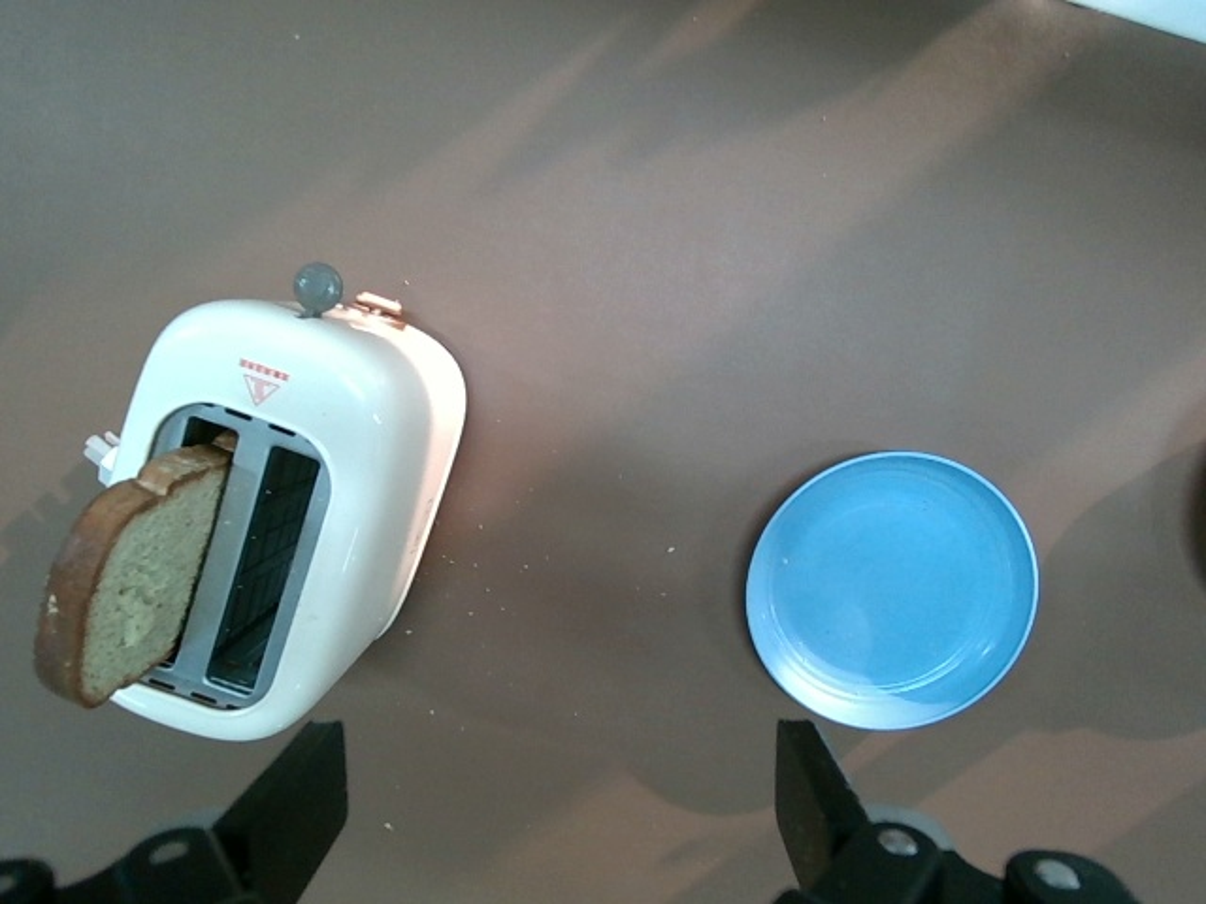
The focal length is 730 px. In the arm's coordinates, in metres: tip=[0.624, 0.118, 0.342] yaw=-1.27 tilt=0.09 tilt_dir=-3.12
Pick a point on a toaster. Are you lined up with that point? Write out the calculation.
Toaster: pixel (342, 400)
Where the gripper would land: (607, 459)
Gap right in the image ≈ -0.119 m
Gap up in the image ≈ 0.060 m
Image right, in the arm's axes = (cos(yaw), sin(yaw)) = (cos(-1.27), sin(-1.27)) = (0.296, -0.955)
Image up, in the arm's axes = (-sin(yaw), cos(yaw)) = (0.955, 0.296)
Move = gap right * image right + gap up * image up = -0.119 * (0.296, -0.955) + 0.060 * (0.955, 0.296) = (0.022, 0.131) m
New position = tip + move = (0.624, 0.118) + (0.022, 0.131) = (0.646, 0.249) m
Distance to move = sqrt(0.022^2 + 0.131^2) = 0.133 m
Lined up (within 0.02 m)? 0.133 >= 0.02, so no
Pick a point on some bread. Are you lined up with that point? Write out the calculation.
Bread: pixel (127, 565)
Where the gripper would land: (607, 459)
Gap right in the image ≈ -0.193 m
Gap up in the image ≈ -0.002 m
Image right, in the arm's axes = (cos(yaw), sin(yaw)) = (cos(-1.27), sin(-1.27)) = (0.296, -0.955)
Image up, in the arm's axes = (-sin(yaw), cos(yaw)) = (0.955, 0.296)
Move = gap right * image right + gap up * image up = -0.193 * (0.296, -0.955) + (-0.002) * (0.955, 0.296) = (-0.059, 0.184) m
New position = tip + move = (0.624, 0.118) + (-0.059, 0.184) = (0.565, 0.302) m
Distance to move = sqrt((-0.059)^2 + 0.184^2) = 0.193 m
Lined up (within 0.02 m)? 0.193 >= 0.02, so no
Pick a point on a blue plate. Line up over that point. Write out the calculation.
Blue plate: pixel (894, 582)
Where the gripper would land: (607, 459)
Gap right in the image ≈ 0.203 m
Gap up in the image ≈ -0.092 m
Image right, in the arm's axes = (cos(yaw), sin(yaw)) = (cos(-1.27), sin(-1.27)) = (0.296, -0.955)
Image up, in the arm's axes = (-sin(yaw), cos(yaw)) = (0.955, 0.296)
Move = gap right * image right + gap up * image up = 0.203 * (0.296, -0.955) + (-0.092) * (0.955, 0.296) = (-0.028, -0.221) m
New position = tip + move = (0.624, 0.118) + (-0.028, -0.221) = (0.596, -0.103) m
Distance to move = sqrt((-0.028)^2 + (-0.221)^2) = 0.223 m
Already lined up (within 0.02 m)? 0.223 >= 0.02, so no
